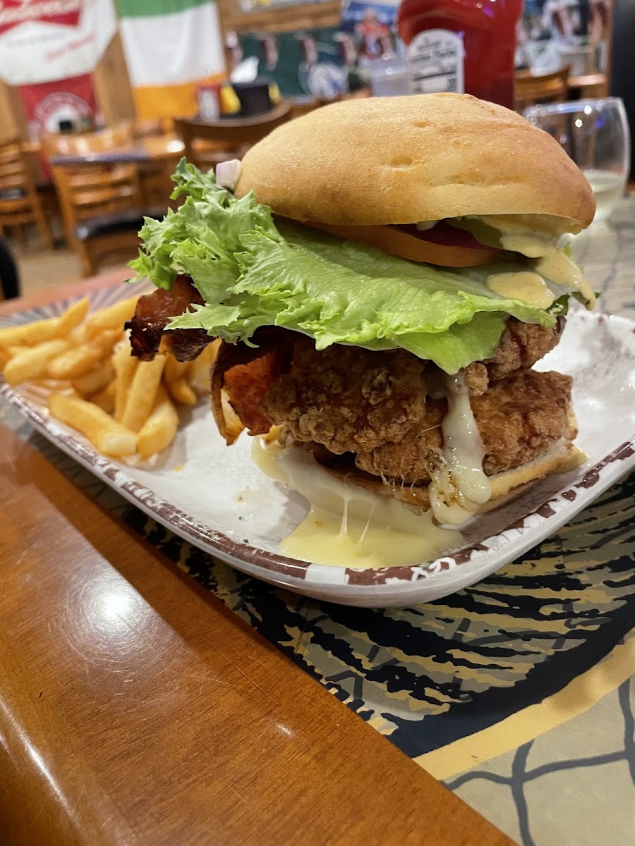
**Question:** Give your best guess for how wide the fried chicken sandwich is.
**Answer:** approx. 12.7cm

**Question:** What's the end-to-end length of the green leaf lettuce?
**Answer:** approx. 13.3cm

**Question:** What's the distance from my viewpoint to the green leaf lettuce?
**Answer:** approx. 30.3cm

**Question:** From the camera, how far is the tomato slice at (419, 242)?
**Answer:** approx. 31.0cm

